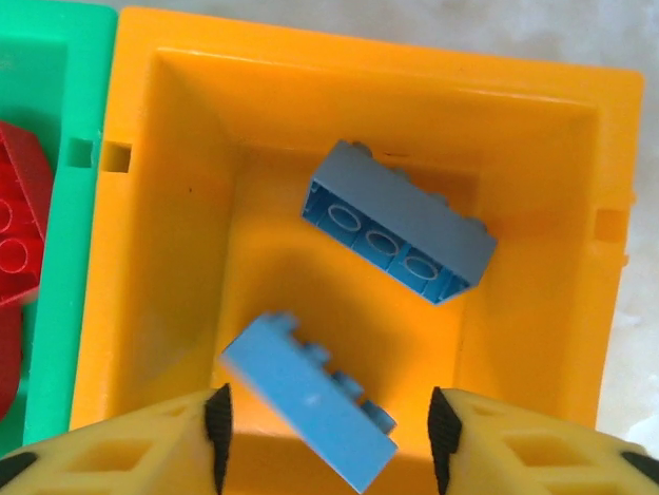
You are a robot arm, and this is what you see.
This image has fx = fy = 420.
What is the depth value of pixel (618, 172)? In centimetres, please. ~9.8 centimetres.
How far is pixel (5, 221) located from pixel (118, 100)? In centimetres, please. ~9.8 centimetres.
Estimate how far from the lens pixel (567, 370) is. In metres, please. ~0.100 metres.
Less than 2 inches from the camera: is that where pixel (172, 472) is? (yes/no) No.
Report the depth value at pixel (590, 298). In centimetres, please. ~9.9 centimetres.
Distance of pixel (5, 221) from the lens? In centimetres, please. ~15.4 centimetres.
